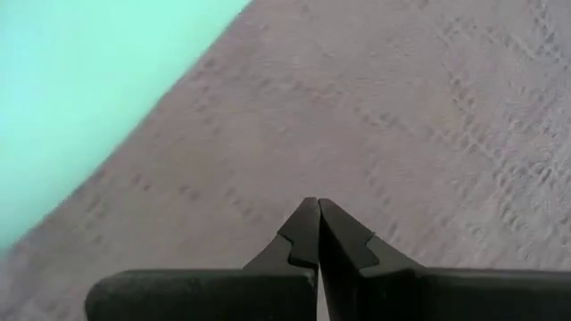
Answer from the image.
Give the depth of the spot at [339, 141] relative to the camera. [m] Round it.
Roughly 0.18 m from the viewpoint.
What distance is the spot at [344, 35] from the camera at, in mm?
It's 185 mm away.
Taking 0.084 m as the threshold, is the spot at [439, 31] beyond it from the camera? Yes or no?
yes
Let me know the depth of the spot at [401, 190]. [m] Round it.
Depth: 0.17 m.
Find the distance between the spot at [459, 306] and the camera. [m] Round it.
Approximately 0.03 m.
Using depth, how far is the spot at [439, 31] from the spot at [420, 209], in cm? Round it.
Close to 12 cm.
